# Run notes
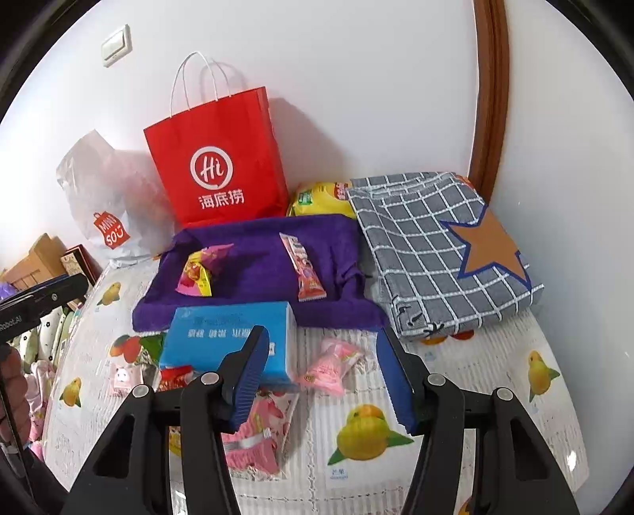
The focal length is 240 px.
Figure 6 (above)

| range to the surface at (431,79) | 35.0 cm. |
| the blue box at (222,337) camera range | 23.6 cm. |
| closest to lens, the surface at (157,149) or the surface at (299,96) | The surface at (157,149). |
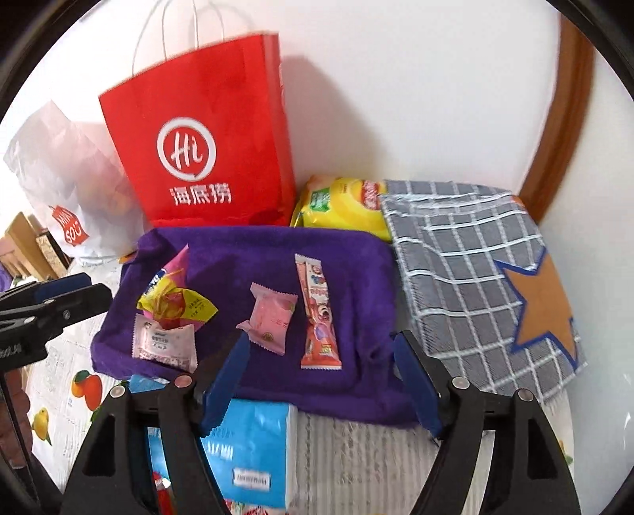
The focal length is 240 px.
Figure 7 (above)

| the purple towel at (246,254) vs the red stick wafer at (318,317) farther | The purple towel. |
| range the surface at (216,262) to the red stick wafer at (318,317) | 17.0 cm. |
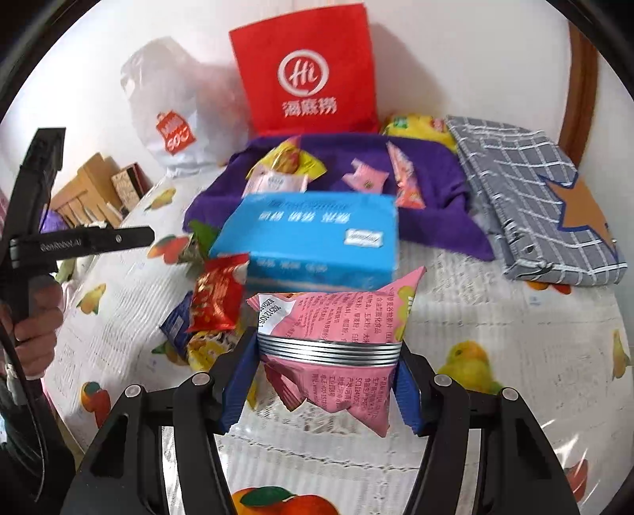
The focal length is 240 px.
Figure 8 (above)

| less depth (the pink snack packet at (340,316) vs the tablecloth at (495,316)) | The pink snack packet. |
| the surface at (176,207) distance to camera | 36.4 cm. |
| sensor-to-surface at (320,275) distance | 18.3 cm. |
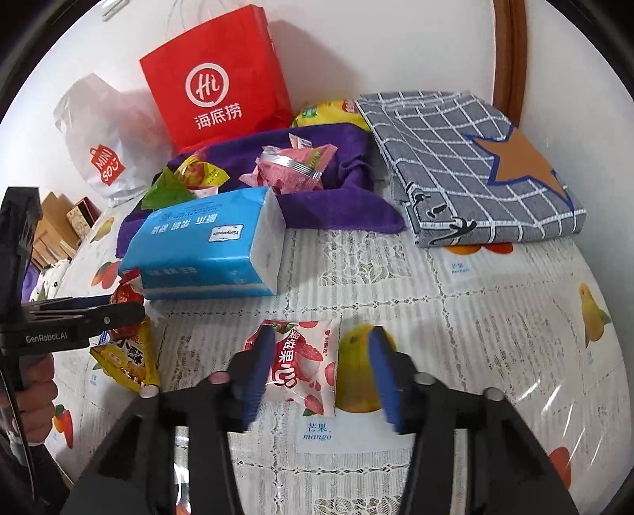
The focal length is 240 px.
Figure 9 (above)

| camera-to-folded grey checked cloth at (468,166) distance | 24.3 cm. |
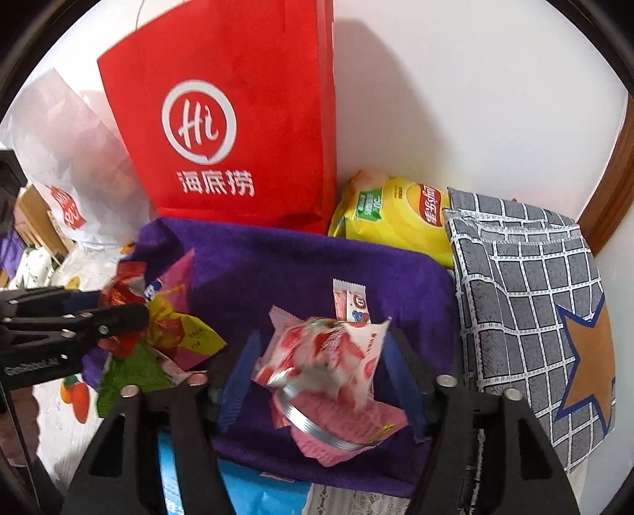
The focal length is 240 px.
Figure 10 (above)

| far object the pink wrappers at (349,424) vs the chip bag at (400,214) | The chip bag. |
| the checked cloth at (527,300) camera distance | 19.0 cm. |
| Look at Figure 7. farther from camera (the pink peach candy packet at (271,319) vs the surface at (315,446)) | The pink peach candy packet at (271,319). |
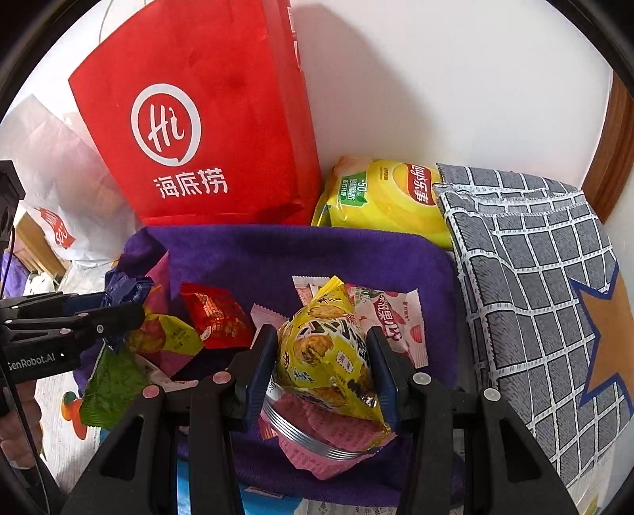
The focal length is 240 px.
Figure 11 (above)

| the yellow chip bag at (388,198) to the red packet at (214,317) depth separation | 5.9 cm. |
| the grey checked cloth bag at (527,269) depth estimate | 17.0 cm. |
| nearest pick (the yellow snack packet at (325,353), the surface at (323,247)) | The yellow snack packet at (325,353). |
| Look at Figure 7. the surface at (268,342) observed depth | 22.8 cm. |
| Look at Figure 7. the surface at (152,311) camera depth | 20.6 cm. |
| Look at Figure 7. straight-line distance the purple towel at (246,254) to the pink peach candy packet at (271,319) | 11.9 cm. |
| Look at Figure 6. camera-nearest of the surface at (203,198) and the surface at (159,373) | The surface at (159,373). |
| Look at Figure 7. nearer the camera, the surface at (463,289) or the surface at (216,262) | The surface at (463,289). |
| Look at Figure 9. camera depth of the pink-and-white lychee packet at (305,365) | 14.1 cm. |
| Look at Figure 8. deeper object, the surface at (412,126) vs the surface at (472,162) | The surface at (412,126). |
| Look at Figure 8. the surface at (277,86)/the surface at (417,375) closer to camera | The surface at (417,375). |
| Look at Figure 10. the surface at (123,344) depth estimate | 11.7 cm. |
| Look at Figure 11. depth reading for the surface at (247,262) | 23.7 cm. |
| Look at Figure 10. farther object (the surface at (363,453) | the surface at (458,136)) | The surface at (458,136). |
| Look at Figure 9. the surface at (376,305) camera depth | 18.0 cm. |
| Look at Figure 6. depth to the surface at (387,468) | 17.2 cm. |
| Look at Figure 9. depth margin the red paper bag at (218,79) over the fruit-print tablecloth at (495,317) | 12.3 cm. |
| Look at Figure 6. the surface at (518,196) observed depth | 38.4 cm. |
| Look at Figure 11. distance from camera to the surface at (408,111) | 22.0 cm. |
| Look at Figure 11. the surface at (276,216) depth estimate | 21.9 cm. |
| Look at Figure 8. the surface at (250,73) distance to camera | 30.3 cm. |
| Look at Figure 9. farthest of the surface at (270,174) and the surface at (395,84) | The surface at (395,84). |
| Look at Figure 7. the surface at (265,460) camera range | 12.5 cm. |
